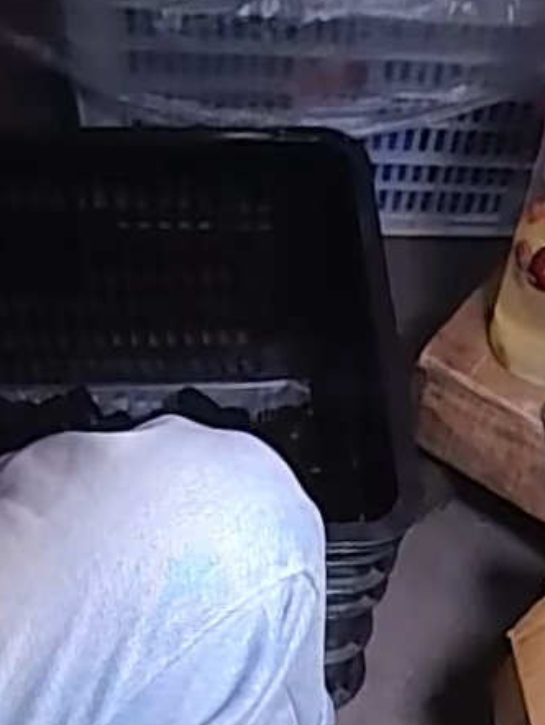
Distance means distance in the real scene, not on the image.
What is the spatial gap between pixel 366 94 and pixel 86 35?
255 millimetres

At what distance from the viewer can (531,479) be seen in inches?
31.36

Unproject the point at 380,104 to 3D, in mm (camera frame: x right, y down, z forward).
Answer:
(103, -239, 1042)

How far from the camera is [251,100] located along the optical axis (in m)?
1.044

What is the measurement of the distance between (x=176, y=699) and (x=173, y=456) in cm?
11.0

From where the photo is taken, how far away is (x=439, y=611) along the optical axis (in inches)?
36.13

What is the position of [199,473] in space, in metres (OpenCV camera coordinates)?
(-0.032, 0.049, 0.460)

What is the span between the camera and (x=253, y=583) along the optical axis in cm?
45.5

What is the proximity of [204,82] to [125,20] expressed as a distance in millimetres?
87

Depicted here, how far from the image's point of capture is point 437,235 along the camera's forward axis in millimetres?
1191

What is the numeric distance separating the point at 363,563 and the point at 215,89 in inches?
21.06

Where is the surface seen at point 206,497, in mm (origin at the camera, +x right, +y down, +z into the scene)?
(-29, 59, 454)

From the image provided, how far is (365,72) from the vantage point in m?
1.004

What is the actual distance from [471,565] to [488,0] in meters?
0.482

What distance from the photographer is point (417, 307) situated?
1222 mm

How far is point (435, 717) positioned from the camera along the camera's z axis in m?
0.852

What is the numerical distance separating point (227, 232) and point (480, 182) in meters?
0.376

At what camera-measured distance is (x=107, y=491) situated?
0.457 m
